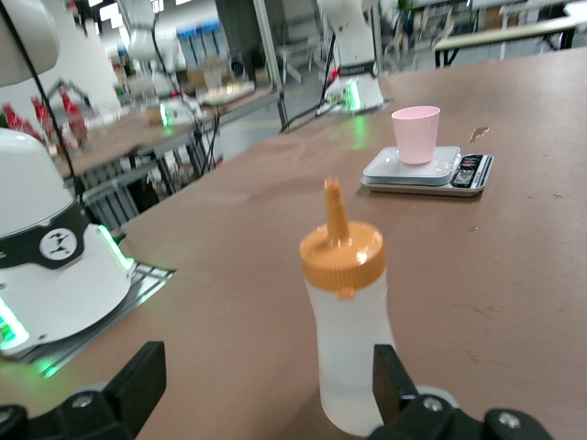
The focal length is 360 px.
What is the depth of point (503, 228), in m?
0.467
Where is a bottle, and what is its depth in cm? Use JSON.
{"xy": [343, 254], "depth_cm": 21.0}
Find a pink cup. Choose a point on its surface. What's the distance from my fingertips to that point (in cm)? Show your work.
Where the fingertips would meet: pixel (272, 350), depth ≈ 16.4 cm
Pink cup: pixel (415, 123), depth ≈ 56.6 cm
Forward = object depth - fingertip depth = 56.6 - 16.4 = 40.2 cm
Right of the fingertips ≈ 20.1 cm
Down from the fingertips ≈ -21.7 cm
Straight-line distance = √(forward² + right² + down²) = √(40.2² + 20.1² + (-21.7)²) = 49.9 cm
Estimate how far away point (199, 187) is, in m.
0.846
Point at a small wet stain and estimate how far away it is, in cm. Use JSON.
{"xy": [481, 130], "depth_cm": 80.8}
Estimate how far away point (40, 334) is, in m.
0.423
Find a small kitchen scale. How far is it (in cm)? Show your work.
Location: (453, 174)
Opposite edges: (368, 165), (488, 173)
Size in the image = √((488 - 368)² + (173 - 165)²) = 120 px
True size ≈ 19.7 cm
Depth = focal length · true size / size in the image = 360 · 19.7 / 120 = 59.1 cm
